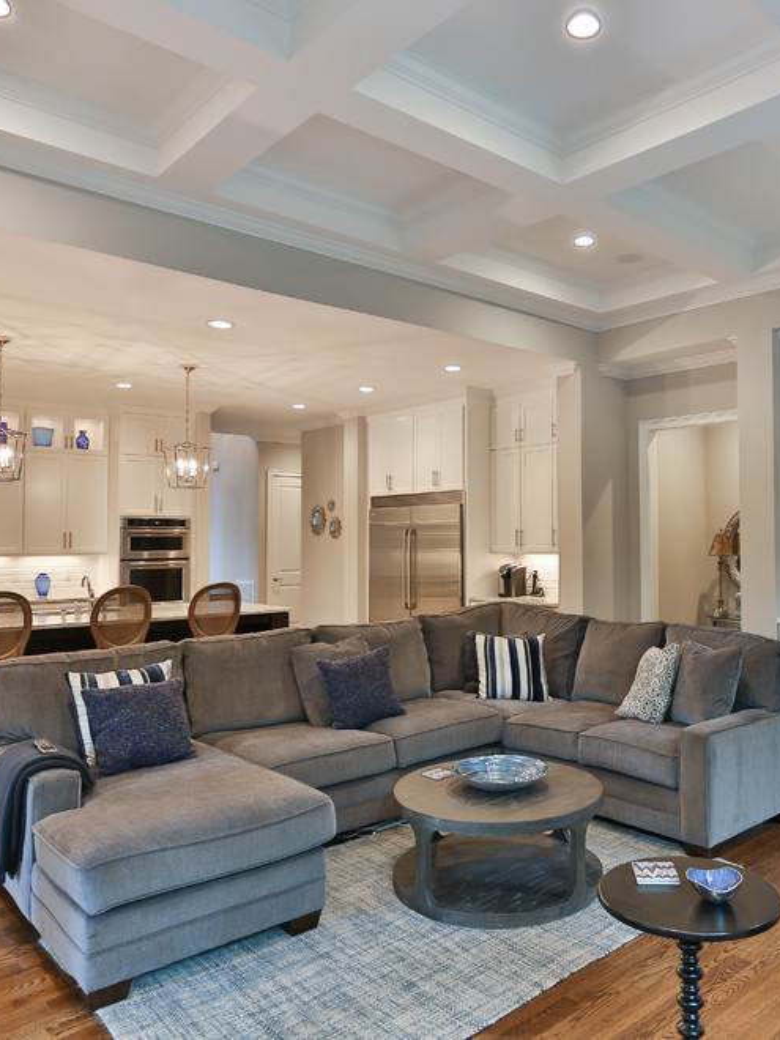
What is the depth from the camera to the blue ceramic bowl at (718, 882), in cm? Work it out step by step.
Edge pixels: (687, 880), (743, 877)
Actual size parallel to the image plane ≈ 14.0 cm
Apparent size = sqrt((743 - 687)^2 + (880 - 877)^2) = 56 px
Focal length ≈ 810 px
Distance = focal length * actual size / apparent size = 810 * 14.0 / 56 = 202.5 cm
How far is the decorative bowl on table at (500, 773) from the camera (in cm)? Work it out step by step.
Edge pixels: (452, 770), (549, 770)
Actual size parallel to the image plane ≈ 38.0 cm
Apparent size = 549 - 452 = 97 px
Distance = focal length * actual size / apparent size = 810 * 38.0 / 97 = 317.3 cm
